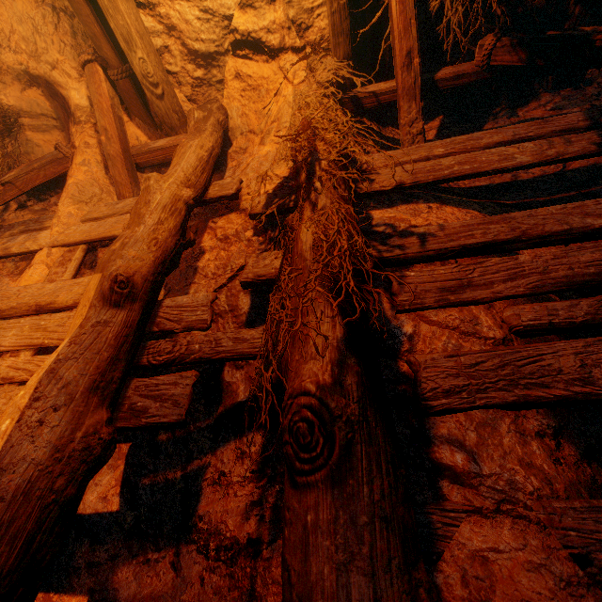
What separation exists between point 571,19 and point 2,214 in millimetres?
5326

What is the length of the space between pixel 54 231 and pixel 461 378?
10.5 ft

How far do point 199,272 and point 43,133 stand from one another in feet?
8.63

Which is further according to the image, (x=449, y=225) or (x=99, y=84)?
(x=99, y=84)

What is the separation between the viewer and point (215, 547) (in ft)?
3.92

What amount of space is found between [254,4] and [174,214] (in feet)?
7.00

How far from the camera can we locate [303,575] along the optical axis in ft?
2.16

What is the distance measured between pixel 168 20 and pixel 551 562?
4.14 metres

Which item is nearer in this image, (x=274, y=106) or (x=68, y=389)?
(x=68, y=389)

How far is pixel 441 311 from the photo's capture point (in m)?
1.42

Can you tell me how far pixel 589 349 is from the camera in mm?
1144

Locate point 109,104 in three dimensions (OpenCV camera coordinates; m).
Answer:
(-1.73, -1.77, 2.72)

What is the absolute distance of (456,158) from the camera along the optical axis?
82.7 inches

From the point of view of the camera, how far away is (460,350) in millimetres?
1275

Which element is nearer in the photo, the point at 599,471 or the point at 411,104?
the point at 599,471

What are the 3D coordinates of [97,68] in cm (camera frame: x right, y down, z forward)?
(-180, -206, 266)

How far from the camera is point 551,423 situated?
1.11 meters

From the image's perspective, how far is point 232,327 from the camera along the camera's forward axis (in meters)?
1.91

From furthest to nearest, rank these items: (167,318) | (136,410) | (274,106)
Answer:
1. (274,106)
2. (167,318)
3. (136,410)

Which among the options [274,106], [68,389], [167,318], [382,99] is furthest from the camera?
[274,106]

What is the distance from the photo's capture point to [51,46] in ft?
8.70

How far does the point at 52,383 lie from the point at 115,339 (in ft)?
0.90

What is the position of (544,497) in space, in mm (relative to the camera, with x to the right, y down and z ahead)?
(736, 594, 911)
